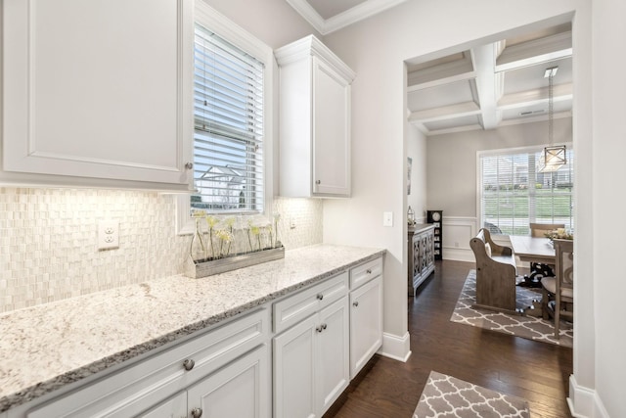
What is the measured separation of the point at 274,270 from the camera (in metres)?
1.73

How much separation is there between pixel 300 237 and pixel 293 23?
6.07 ft

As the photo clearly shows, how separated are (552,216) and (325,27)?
19.1 ft

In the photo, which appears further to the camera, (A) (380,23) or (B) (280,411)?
(A) (380,23)

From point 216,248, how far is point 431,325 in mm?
2531

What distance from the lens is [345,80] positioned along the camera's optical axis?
8.39ft

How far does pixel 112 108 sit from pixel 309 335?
1.37m

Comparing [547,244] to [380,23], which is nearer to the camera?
[380,23]

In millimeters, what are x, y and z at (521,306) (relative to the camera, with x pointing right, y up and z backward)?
(2617, -1226, -3617)

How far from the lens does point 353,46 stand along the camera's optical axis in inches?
106

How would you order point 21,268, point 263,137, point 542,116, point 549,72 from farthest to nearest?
point 542,116 > point 549,72 > point 263,137 > point 21,268

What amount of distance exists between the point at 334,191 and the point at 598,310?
1824 millimetres

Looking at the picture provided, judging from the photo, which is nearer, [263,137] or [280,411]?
[280,411]

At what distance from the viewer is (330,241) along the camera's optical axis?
2.81m

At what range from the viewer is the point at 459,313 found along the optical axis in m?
3.43

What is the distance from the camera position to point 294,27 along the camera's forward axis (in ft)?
8.21

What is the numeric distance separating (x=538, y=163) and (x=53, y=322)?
23.6ft

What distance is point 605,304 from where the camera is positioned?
1589mm

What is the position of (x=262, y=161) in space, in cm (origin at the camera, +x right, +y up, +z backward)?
(-38, 36, -217)

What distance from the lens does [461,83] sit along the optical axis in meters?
4.12

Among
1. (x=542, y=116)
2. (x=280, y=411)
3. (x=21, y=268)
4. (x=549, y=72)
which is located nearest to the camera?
(x=21, y=268)

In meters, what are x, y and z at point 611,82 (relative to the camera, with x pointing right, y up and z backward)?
(1.56, 0.66, -1.50)

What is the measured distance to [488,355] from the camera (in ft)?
8.25
